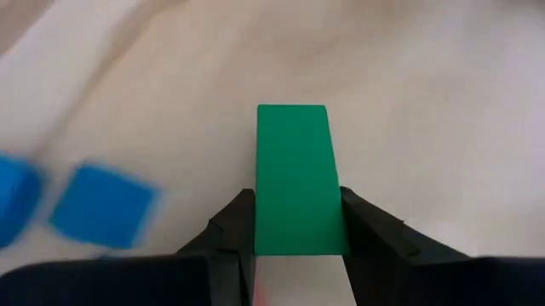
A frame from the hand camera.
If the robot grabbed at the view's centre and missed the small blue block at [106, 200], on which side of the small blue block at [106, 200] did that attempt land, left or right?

Right

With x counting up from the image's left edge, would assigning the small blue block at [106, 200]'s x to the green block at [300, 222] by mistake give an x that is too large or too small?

Too small

